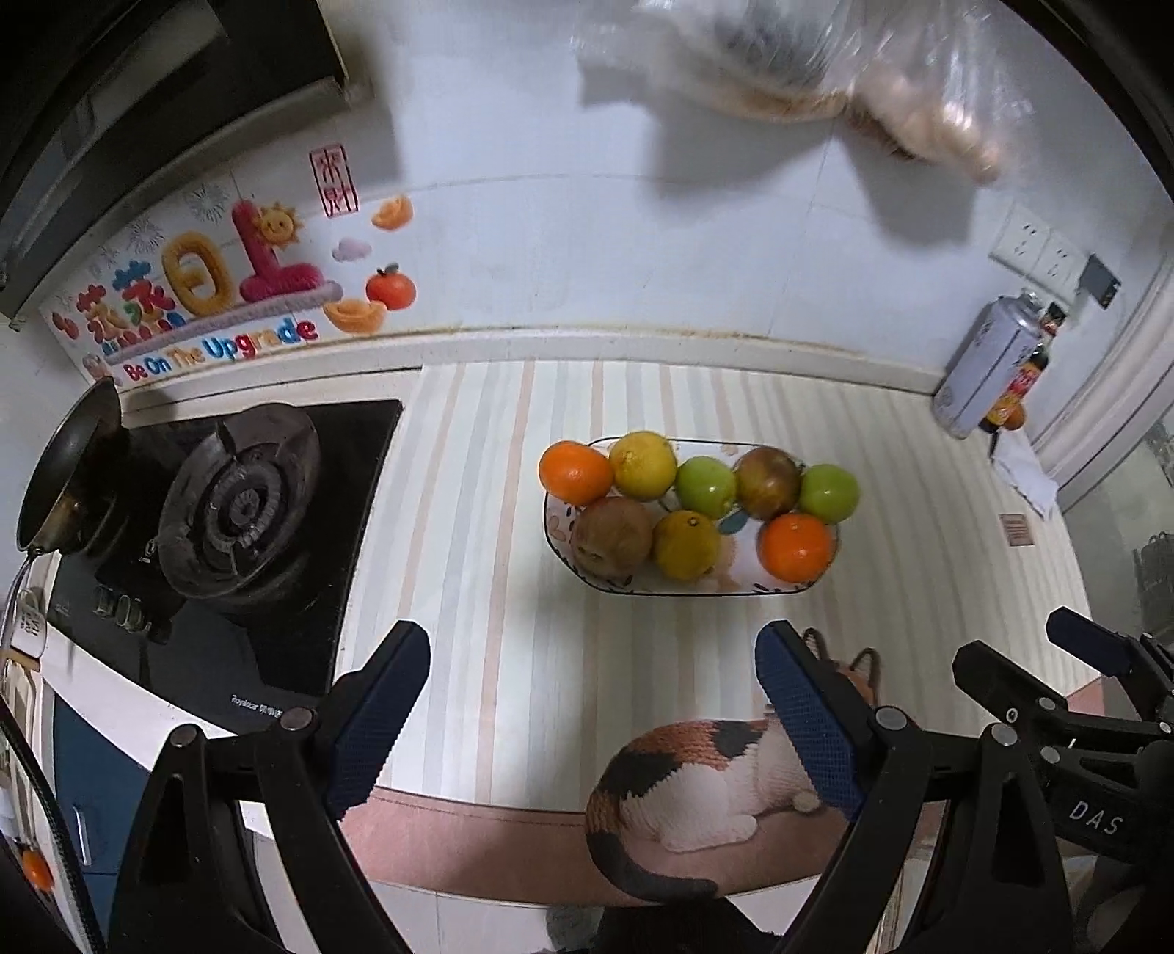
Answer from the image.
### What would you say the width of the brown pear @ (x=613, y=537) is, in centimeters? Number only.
6.4

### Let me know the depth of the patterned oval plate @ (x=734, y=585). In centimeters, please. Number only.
36.2

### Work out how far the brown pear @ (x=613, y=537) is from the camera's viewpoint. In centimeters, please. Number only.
33.6

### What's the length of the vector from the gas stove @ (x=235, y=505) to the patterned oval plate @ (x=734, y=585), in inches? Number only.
20.8

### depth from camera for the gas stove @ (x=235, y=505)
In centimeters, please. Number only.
39.3

